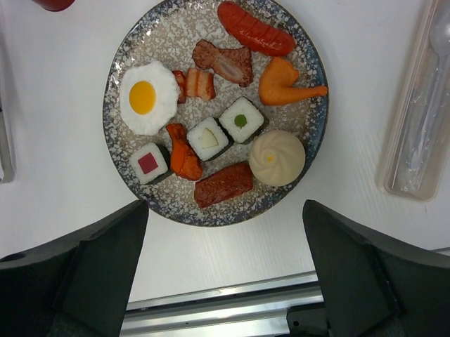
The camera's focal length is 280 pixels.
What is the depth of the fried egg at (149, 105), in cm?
32.7
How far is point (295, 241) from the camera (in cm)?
31.9
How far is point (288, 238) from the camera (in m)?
0.32
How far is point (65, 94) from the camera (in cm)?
39.0
